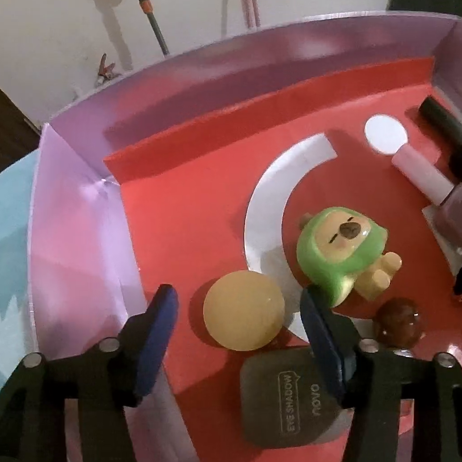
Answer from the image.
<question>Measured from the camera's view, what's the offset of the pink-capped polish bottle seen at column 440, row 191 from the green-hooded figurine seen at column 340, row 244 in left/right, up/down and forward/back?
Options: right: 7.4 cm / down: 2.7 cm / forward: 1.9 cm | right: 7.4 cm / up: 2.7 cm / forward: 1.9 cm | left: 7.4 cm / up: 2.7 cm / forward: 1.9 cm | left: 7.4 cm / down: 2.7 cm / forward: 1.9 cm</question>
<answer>right: 7.4 cm / up: 2.7 cm / forward: 1.9 cm</answer>
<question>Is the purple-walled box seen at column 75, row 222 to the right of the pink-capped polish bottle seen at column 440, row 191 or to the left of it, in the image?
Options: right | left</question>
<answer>left</answer>
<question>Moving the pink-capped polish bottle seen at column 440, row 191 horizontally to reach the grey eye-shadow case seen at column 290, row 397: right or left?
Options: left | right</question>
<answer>left</answer>
